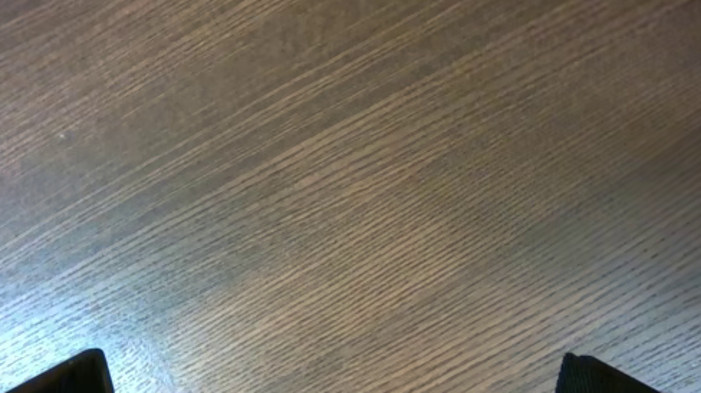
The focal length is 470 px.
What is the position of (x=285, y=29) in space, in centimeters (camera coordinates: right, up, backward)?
(-3.1, 7.9, -22.2)

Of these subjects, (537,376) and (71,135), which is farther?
(71,135)

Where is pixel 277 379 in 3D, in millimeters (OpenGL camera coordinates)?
(-33, -84, -211)

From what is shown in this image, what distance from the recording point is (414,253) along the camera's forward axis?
211 millimetres

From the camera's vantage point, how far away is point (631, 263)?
8.09 inches

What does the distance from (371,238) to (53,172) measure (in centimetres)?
15.7

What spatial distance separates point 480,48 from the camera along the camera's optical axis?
0.216 metres

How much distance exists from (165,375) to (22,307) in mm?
78

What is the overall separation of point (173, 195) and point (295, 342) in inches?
3.52

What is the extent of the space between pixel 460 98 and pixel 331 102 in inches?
2.34

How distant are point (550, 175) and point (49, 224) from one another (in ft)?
0.779

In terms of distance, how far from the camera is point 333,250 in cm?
21.4

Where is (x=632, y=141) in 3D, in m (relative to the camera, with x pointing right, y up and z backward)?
(0.127, 0.025, -0.209)

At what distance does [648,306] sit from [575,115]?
0.296 ft

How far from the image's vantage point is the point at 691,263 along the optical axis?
0.669ft

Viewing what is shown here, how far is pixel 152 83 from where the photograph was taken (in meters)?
0.224

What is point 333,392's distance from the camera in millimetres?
209

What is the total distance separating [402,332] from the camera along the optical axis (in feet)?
0.687

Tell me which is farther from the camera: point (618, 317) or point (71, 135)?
point (71, 135)

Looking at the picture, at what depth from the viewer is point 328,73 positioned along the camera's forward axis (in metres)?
0.219
